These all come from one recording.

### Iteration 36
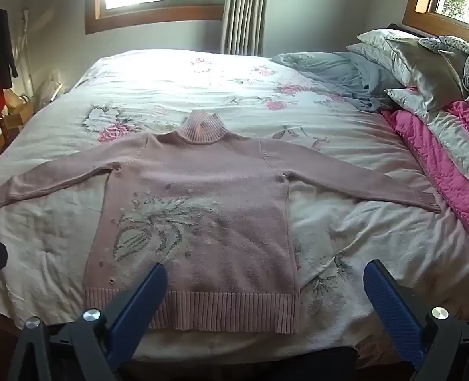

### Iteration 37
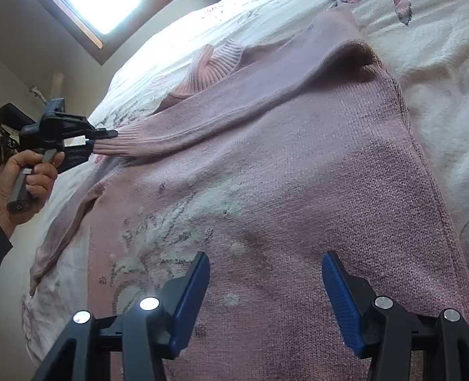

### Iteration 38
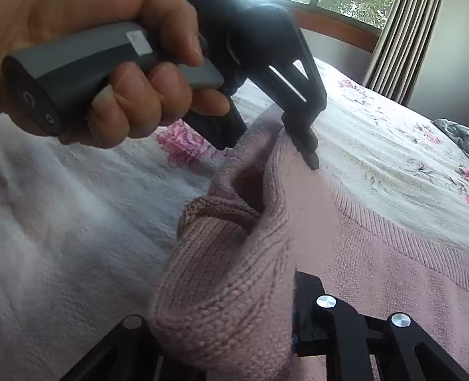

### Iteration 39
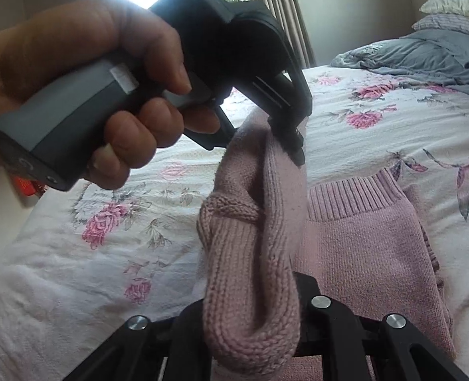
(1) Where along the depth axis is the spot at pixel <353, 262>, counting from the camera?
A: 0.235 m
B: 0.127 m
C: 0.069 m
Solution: A
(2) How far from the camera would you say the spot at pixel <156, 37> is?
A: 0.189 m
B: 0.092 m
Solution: B
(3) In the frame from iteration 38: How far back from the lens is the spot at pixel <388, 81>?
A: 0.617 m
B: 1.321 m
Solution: B
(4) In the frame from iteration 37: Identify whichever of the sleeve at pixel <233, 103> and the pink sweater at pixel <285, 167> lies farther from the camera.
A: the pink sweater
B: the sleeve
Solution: B
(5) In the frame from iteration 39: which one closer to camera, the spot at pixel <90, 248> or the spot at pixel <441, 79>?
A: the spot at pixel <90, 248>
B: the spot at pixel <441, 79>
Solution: A
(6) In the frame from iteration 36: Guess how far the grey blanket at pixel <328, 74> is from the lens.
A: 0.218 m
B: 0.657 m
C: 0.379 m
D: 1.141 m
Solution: D
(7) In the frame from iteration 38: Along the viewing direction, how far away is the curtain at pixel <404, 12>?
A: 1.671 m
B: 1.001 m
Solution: B
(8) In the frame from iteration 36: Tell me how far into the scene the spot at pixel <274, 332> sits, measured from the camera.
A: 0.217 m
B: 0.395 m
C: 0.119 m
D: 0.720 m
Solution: B
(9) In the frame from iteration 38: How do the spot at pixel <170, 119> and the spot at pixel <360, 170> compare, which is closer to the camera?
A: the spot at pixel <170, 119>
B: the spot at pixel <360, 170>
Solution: A
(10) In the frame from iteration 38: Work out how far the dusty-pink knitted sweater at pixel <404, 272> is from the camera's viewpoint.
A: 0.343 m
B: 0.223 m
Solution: B
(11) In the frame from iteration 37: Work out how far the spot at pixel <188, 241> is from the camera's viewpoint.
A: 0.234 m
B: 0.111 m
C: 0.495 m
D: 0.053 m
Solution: A
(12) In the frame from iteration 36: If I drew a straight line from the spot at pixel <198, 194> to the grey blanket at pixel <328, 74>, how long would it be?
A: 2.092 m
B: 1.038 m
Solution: B
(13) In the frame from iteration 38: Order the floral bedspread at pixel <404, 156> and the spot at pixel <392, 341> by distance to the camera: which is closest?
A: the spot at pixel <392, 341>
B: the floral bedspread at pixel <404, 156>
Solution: A
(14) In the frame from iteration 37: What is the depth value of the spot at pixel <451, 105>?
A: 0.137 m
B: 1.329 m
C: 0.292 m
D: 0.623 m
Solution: A
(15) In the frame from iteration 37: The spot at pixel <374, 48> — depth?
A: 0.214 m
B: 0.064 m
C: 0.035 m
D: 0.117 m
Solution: A
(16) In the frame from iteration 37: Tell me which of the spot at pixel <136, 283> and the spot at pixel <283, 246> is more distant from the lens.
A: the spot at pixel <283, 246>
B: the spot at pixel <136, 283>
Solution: B
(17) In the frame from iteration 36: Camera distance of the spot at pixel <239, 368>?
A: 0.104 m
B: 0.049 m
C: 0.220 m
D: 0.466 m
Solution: D
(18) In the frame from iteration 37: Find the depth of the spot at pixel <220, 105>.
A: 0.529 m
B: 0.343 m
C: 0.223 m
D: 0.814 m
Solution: B
